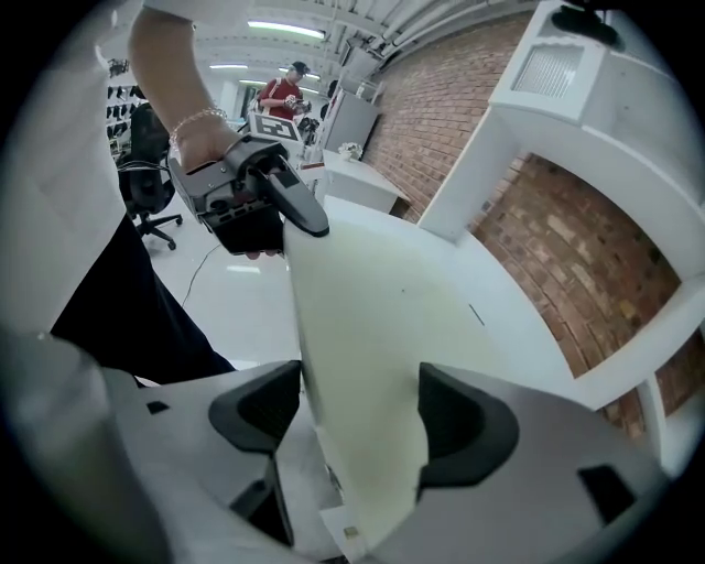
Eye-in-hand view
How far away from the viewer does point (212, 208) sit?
5.4 in.
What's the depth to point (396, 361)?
3.7 in.
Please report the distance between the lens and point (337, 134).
69.8 in.
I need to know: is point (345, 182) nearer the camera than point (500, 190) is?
No.
